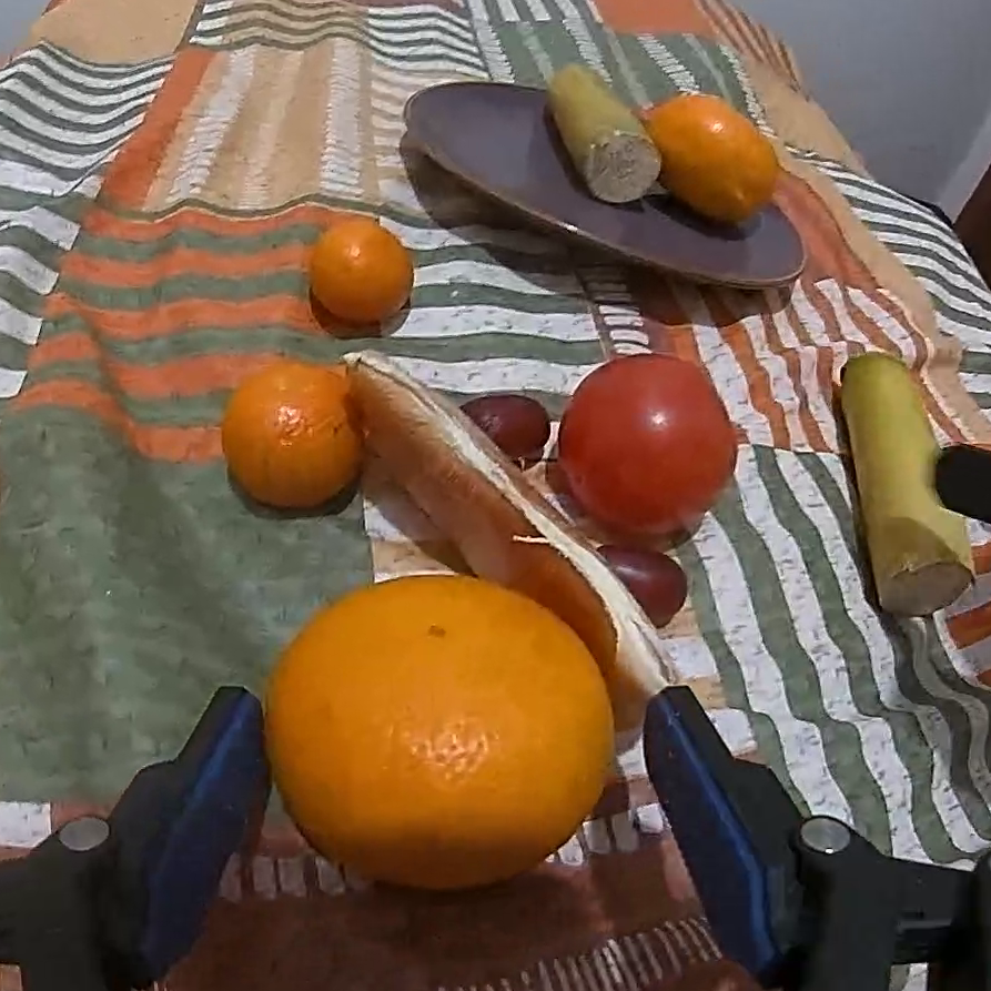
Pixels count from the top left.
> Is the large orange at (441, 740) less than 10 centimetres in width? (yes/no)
Yes
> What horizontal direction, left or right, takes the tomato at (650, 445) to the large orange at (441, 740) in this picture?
left
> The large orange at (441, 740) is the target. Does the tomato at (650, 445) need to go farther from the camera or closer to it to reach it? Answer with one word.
closer
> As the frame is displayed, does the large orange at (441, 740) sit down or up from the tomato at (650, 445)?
down
